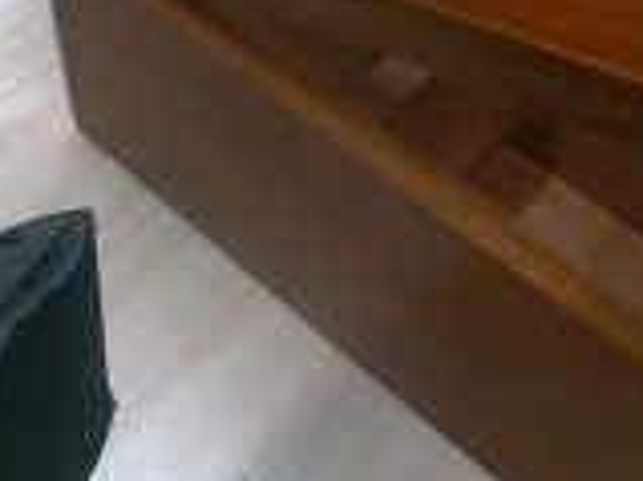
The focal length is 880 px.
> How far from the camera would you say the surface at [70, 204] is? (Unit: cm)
17.7 cm.
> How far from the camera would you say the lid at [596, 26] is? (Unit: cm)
9.0 cm.
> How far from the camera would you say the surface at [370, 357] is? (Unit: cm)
15.8 cm.
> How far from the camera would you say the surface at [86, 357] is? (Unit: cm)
8.8 cm.
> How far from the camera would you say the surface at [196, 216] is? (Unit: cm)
17.2 cm.
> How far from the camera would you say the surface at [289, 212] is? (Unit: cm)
14.9 cm.
